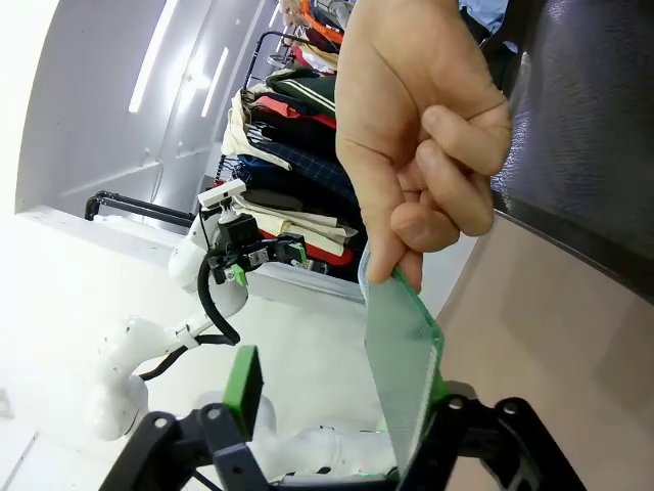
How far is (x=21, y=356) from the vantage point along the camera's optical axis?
1792mm

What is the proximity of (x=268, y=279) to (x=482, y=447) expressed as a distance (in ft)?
6.258

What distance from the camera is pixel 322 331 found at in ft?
6.002

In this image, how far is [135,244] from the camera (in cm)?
176.9

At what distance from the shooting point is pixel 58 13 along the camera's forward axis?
1199 millimetres

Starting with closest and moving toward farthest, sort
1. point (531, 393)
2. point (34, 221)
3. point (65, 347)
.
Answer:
point (531, 393)
point (34, 221)
point (65, 347)

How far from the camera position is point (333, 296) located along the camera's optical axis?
2022mm

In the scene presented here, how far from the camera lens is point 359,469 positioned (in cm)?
74.1

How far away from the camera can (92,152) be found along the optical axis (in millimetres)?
2191

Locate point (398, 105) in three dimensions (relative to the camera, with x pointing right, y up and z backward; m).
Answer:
(0.035, 0.074, -0.172)

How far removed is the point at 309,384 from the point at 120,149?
235.2cm

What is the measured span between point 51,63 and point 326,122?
1.526m

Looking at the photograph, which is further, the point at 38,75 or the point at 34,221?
the point at 34,221

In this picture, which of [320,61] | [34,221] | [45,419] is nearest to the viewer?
[34,221]

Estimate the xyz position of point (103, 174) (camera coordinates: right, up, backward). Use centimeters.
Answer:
(-176.5, 63.3, -248.4)

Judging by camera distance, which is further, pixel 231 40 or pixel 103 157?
pixel 231 40

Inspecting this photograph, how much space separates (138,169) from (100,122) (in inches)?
39.12

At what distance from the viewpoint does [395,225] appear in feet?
0.580

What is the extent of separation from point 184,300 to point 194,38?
114.13 inches

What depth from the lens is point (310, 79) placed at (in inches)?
59.61

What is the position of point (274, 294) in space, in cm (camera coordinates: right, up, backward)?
(-27.0, -19.5, -182.7)

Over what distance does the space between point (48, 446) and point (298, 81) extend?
3071 mm
